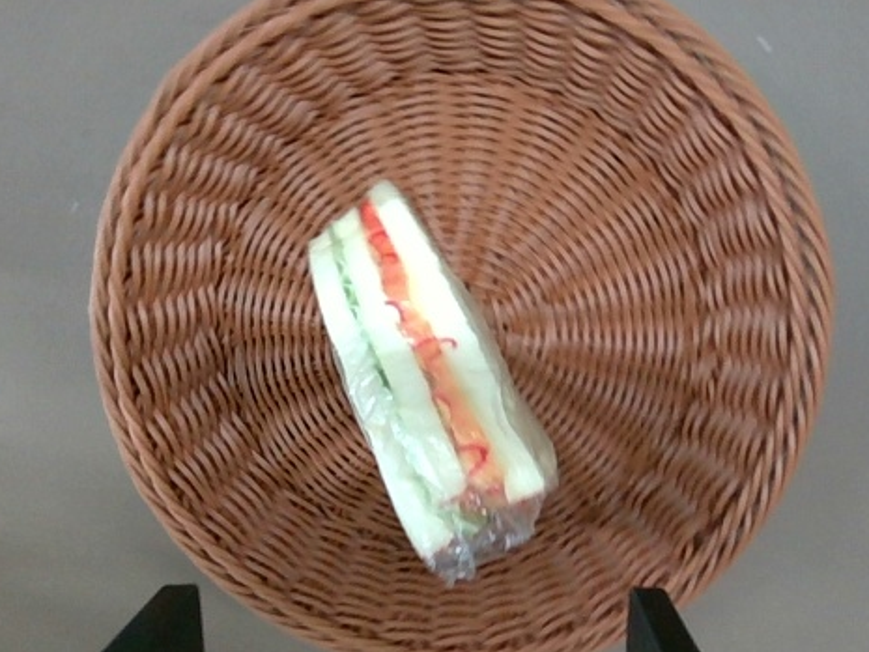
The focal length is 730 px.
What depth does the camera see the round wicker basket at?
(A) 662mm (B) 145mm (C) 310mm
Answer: C
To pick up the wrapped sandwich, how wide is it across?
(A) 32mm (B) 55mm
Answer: B
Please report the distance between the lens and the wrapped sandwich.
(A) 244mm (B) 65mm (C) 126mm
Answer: A
